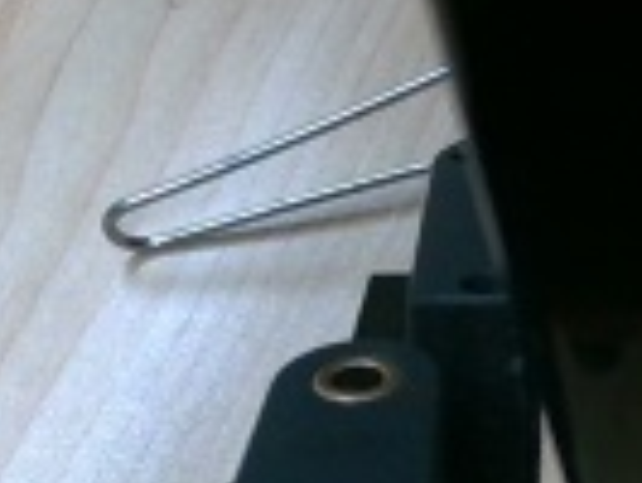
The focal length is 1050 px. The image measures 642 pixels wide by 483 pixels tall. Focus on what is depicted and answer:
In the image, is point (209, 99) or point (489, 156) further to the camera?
point (209, 99)

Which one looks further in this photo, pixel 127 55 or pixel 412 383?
pixel 127 55

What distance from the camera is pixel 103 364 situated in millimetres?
180

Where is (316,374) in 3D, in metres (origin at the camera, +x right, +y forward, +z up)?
(0.000, 0.079, -0.010)

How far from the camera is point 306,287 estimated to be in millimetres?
183

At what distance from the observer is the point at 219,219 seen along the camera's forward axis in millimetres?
193

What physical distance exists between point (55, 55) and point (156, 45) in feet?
0.06

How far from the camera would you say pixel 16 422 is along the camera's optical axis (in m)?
0.18

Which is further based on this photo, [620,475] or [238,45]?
[238,45]

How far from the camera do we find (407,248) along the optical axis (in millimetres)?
184

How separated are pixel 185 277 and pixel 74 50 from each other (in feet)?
0.20

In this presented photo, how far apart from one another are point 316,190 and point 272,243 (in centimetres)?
1.3

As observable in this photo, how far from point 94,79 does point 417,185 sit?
0.07 metres

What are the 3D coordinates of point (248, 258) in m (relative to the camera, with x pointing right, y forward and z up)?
(-0.011, 0.188, -0.003)

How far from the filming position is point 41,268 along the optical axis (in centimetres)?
19.2

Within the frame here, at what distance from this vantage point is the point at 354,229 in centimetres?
18.8

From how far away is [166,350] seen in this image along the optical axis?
0.18 metres

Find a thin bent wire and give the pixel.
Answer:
[238, 224]
